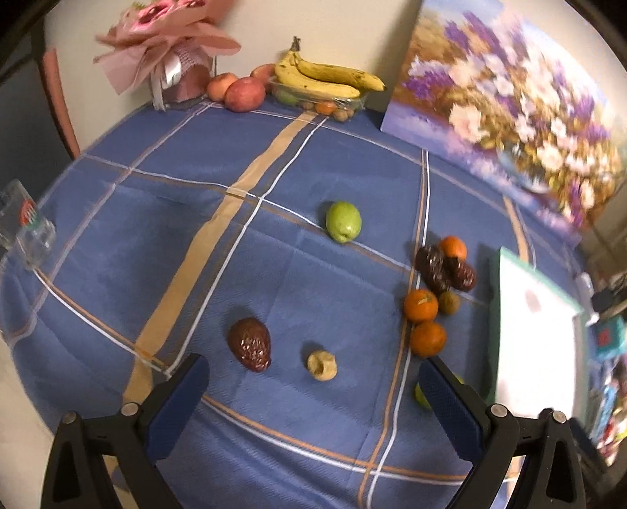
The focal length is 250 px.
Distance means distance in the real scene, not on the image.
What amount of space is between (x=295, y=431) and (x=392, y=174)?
15.06 inches

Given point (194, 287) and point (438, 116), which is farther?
point (438, 116)

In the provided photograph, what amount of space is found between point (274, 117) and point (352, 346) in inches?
17.00

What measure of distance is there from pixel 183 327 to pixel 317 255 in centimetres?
14.7

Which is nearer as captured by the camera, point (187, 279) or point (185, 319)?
point (185, 319)

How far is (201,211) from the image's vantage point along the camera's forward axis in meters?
0.257

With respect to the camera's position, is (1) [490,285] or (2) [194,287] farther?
(1) [490,285]

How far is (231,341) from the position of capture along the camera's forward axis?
0.552 ft

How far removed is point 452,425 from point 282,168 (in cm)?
33.5

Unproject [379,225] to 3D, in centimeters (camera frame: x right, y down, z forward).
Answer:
(8.3, -3.7, 30.8)

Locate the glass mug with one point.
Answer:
[20, 226]

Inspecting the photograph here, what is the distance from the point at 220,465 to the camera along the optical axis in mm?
124

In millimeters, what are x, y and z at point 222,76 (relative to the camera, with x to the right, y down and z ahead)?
(-179, -368, 395)

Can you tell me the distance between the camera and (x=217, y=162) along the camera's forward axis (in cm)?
31.5

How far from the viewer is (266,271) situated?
23.3 centimetres

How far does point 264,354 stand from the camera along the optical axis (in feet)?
0.561

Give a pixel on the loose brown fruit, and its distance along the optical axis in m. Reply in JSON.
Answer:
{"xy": [250, 344], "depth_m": 0.168}

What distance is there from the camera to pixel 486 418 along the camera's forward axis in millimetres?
52

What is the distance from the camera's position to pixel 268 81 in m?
0.411
